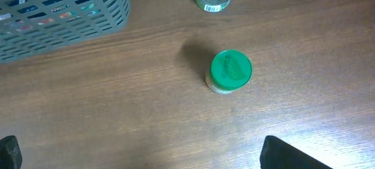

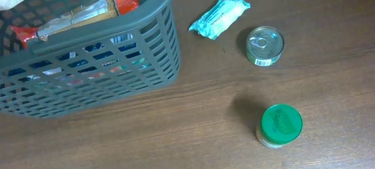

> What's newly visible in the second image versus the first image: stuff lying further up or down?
up
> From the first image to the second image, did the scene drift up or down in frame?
down
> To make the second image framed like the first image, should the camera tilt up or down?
down
